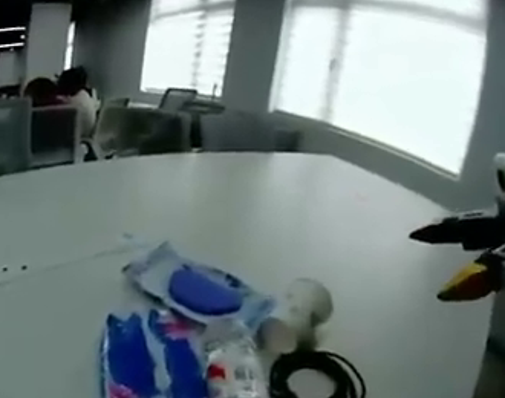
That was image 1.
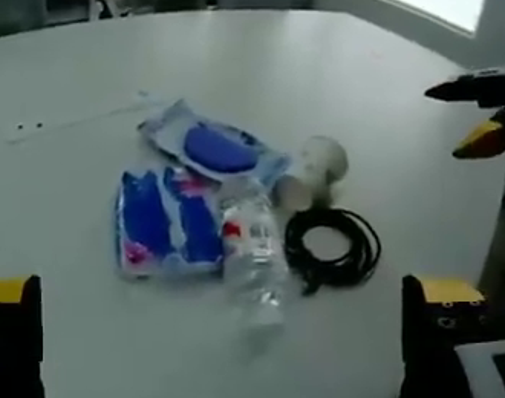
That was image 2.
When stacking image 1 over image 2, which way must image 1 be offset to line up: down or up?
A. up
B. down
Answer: A.
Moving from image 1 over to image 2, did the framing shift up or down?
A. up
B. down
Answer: B.
